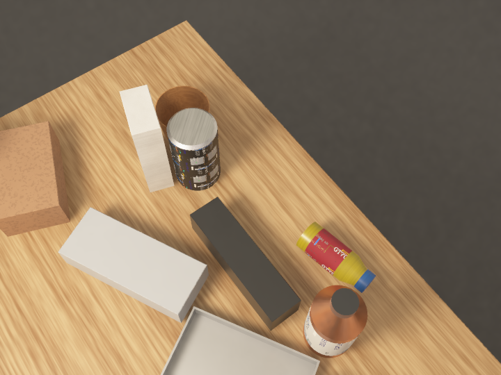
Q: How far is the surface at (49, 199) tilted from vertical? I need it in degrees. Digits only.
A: 90
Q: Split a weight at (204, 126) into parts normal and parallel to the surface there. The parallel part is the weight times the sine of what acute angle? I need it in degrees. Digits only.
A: 0
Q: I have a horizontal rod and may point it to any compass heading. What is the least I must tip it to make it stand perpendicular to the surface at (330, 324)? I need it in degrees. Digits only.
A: 34
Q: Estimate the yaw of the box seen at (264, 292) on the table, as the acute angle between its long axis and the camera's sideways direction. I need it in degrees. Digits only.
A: 53
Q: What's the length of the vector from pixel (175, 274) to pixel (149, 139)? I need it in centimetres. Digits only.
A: 17
